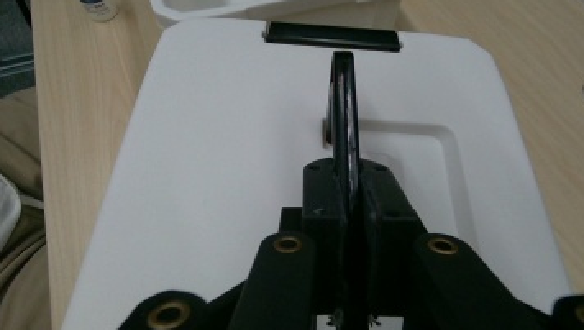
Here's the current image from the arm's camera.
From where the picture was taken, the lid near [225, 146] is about 16.0 centimeters away.
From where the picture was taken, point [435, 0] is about 40.9 centimeters away.
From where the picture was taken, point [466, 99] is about 17.4 centimeters away.
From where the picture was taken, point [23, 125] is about 42.9 centimeters away.
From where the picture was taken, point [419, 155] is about 16.5 centimeters away.
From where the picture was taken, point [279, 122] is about 16.7 centimeters away.
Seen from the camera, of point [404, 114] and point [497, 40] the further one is point [497, 40].
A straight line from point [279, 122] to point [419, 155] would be 6.7 centimeters long.
